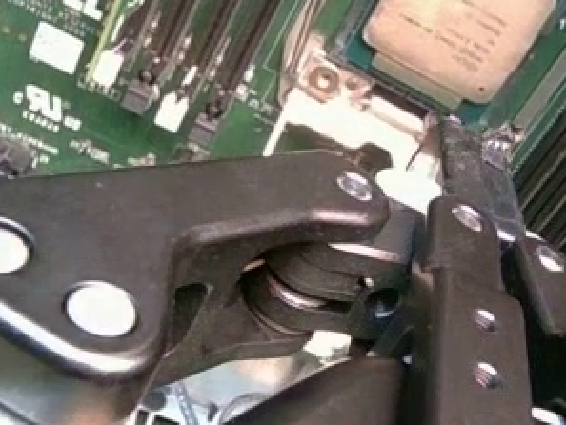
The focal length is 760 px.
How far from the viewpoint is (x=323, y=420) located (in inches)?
2.91

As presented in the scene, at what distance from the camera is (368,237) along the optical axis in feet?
0.361

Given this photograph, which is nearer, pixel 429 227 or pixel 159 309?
pixel 159 309

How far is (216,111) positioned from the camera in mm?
220

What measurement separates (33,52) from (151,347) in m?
0.182

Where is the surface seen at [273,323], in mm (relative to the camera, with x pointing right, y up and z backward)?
(-1, -16, -111)

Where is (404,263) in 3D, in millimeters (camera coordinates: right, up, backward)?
(18, -8, -110)

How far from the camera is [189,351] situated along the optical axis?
0.100 meters

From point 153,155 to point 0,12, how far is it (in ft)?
0.191

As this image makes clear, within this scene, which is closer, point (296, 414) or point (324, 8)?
point (296, 414)

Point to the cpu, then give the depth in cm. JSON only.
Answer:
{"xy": [462, 0], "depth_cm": 19.8}

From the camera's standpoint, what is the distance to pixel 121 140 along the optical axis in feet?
0.807

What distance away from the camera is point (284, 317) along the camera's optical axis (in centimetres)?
11.0

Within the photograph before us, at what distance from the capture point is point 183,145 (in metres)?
0.244

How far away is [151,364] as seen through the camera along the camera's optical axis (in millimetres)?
72

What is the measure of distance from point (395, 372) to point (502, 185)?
69 millimetres

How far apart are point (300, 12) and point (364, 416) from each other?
0.157 meters

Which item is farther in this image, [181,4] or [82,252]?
[181,4]
